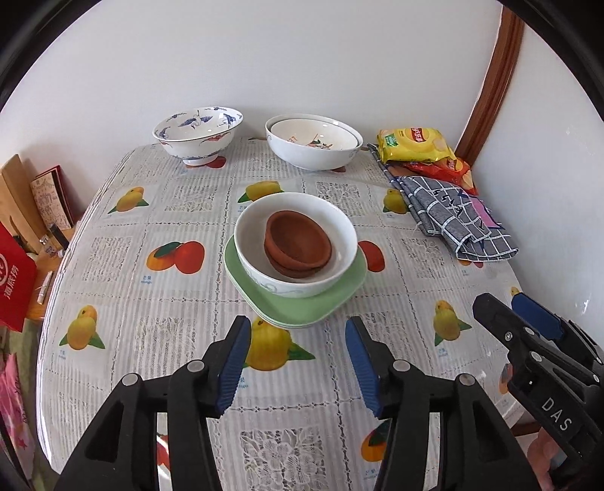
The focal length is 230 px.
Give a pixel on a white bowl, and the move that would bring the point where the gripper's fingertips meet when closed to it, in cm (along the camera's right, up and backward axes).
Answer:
(340,242), offset (4.5, 5.7, -11.7)

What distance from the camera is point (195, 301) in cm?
24.6

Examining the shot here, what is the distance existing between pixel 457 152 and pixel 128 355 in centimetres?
93.7

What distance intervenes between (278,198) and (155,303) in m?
0.190

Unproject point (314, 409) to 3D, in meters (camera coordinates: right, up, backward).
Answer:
(0.016, -0.144, -0.197)

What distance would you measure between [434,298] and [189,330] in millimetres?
322

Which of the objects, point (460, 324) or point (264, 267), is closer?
point (264, 267)

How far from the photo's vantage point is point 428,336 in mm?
257

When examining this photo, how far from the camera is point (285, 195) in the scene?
257mm

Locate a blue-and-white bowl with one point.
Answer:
(198, 134)

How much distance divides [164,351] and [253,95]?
20.48 inches

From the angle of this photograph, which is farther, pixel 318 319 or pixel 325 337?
pixel 325 337

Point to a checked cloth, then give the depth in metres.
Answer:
(457, 219), 0.317 metres

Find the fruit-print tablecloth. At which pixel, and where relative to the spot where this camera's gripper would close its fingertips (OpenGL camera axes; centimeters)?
[132,302], offset (-20.2, -1.4, -9.8)

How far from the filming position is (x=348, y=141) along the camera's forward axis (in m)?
0.439

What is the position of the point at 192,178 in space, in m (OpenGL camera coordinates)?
(-0.191, 0.152, -0.371)

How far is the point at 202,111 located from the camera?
404 millimetres

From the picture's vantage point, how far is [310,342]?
23.9 centimetres

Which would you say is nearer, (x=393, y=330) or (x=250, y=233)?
(x=250, y=233)

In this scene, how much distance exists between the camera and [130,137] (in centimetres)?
41.2

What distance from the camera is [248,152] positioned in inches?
17.53
